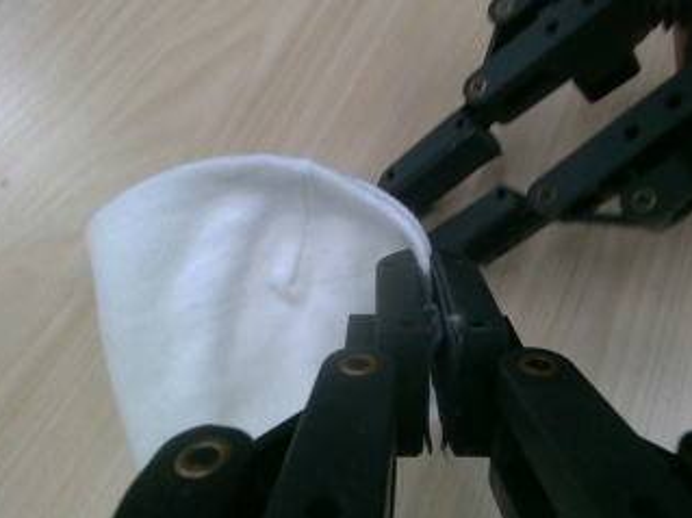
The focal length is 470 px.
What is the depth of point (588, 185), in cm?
11.2
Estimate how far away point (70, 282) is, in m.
0.153
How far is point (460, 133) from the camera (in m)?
0.138
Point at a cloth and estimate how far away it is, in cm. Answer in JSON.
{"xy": [237, 245], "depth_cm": 12.9}
